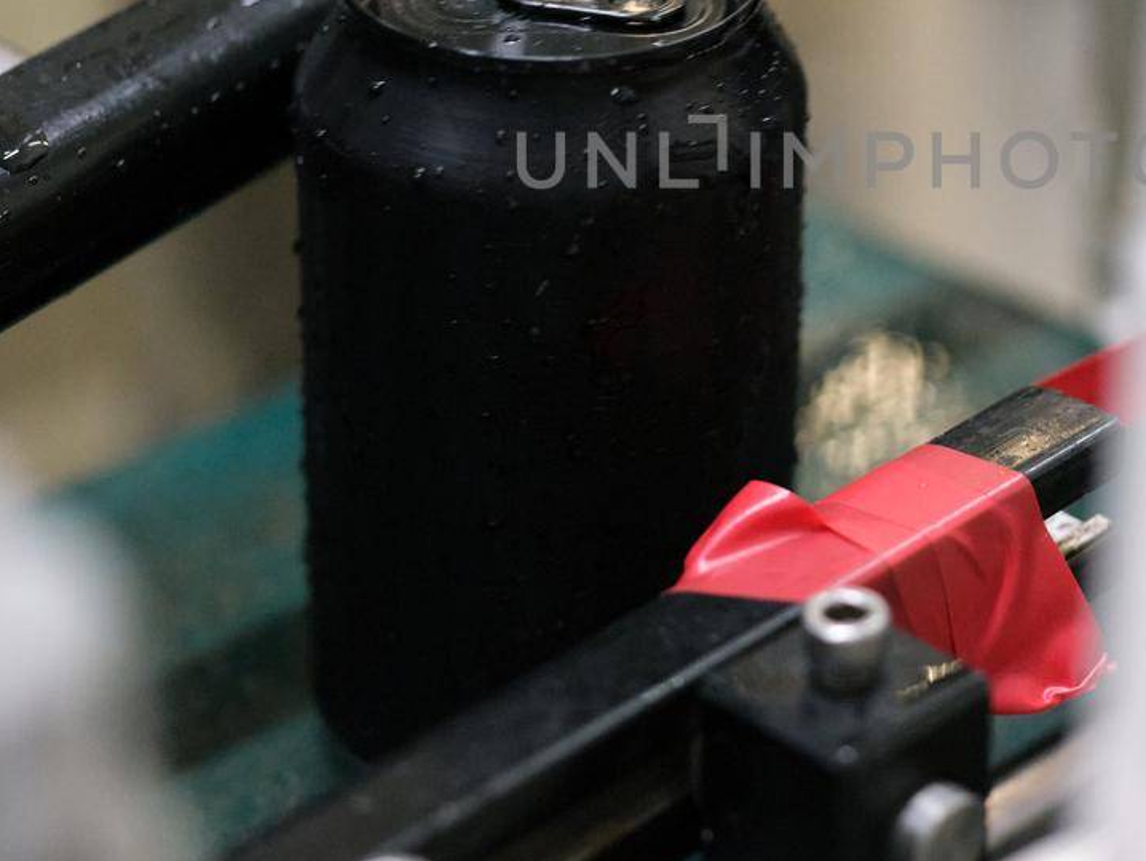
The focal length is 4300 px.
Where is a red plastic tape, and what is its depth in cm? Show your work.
Position in the image: (920, 569)
Edges: (725, 508), (1094, 615)
Size in pixels = √((1094 - 725)² + (615 - 508)²) = 384 px
Actual size ≈ 4.7 cm
Depth = focal length × actual size / size in pixels = 4300 × 4.7 / 384 = 52.6 cm
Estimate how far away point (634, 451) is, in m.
0.573
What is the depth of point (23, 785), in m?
0.355
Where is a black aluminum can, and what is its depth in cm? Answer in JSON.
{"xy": [532, 280], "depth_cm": 55.6}
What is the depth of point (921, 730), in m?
0.477
